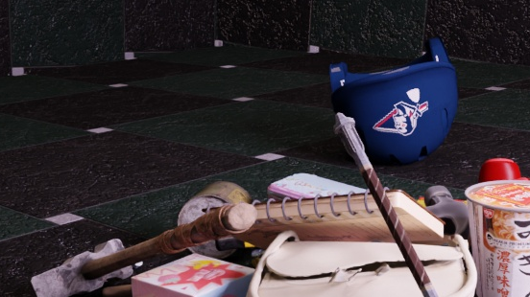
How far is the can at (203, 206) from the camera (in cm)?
117.5
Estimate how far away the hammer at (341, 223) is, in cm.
110.6
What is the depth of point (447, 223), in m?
1.191
